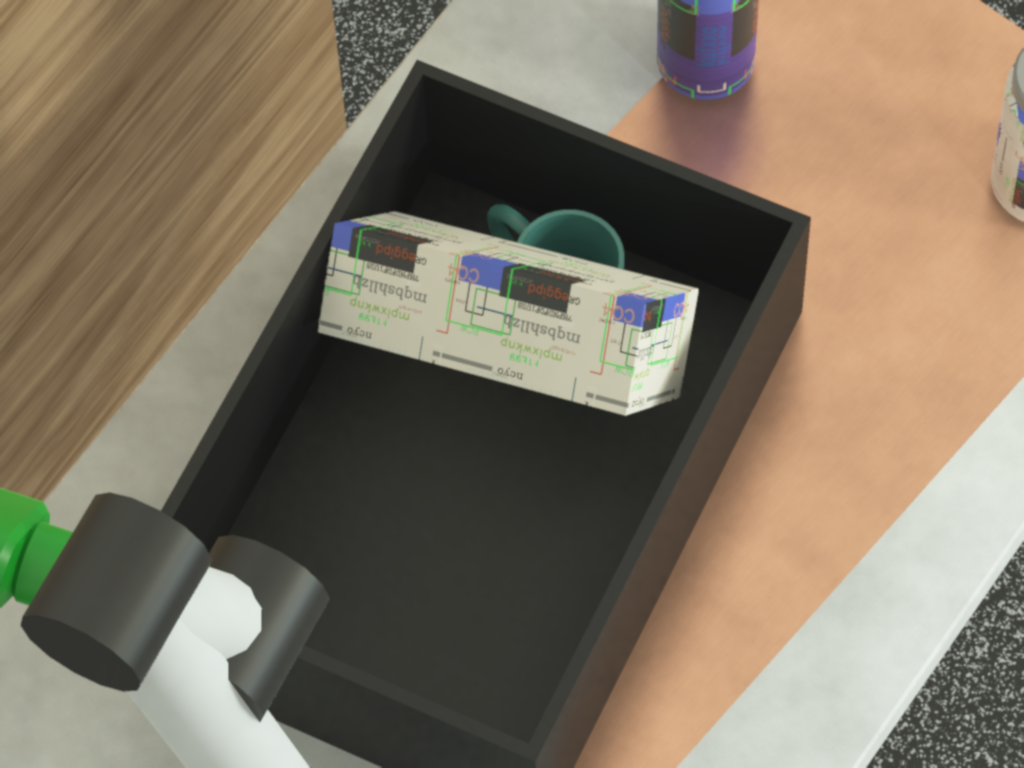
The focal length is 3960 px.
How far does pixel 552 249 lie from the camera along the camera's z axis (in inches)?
95.63

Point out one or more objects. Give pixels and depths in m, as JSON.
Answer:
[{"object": "box", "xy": [508, 311], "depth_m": 2.294}]

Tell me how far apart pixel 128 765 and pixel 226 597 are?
1.255ft

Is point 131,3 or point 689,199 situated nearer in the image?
point 689,199

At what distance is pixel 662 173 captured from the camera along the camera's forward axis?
7.747ft

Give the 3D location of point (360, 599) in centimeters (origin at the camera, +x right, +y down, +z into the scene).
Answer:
(-9.0, 12.9, 236.4)

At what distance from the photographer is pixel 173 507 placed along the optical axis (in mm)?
2265

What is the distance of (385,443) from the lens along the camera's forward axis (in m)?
2.411

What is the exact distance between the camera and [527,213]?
2.481 m

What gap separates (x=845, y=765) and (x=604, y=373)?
0.273 meters

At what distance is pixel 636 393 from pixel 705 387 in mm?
157

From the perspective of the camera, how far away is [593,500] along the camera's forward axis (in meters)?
2.390

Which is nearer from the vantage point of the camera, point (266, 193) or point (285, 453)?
point (285, 453)

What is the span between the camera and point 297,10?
114.80 inches

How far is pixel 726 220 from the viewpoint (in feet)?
7.792

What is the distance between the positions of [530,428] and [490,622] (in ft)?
0.428

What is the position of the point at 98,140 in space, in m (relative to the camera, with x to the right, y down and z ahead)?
(-0.285, -0.168, 2.729)

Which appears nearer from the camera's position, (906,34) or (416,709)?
(416,709)
